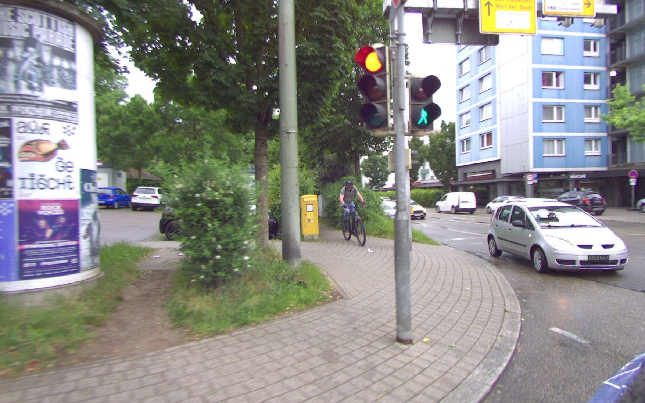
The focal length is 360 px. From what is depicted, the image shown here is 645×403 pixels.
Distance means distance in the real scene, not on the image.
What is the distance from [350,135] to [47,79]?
12560 millimetres

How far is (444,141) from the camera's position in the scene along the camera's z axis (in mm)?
42879

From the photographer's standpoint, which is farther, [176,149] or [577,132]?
[577,132]

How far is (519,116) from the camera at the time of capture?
3148cm

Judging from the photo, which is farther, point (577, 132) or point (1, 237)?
point (577, 132)

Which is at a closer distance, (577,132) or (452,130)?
(577,132)

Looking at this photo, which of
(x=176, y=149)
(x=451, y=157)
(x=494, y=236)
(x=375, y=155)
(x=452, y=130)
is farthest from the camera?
(x=451, y=157)

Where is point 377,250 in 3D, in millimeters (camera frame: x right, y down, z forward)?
(1460, 1241, 9625)

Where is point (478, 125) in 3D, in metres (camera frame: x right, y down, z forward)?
(15.90, -7.44, 37.23)

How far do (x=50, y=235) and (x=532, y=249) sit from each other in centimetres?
918

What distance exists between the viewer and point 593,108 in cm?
3145

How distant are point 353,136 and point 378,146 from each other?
1.46m

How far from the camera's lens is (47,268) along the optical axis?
4060mm

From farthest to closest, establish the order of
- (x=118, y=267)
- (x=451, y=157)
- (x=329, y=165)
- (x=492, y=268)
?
(x=451, y=157) > (x=329, y=165) > (x=492, y=268) > (x=118, y=267)

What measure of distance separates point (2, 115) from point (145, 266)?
11.2 feet

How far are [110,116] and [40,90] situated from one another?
27.7 metres

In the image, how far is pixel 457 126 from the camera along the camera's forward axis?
4113cm

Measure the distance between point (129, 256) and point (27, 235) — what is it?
2711 millimetres

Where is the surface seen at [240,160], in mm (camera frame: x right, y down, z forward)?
(-1085, -517, 4821)

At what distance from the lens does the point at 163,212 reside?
4.10 metres

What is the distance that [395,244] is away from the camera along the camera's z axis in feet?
36.2

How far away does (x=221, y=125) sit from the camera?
8039mm

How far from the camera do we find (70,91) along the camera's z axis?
4.30 metres
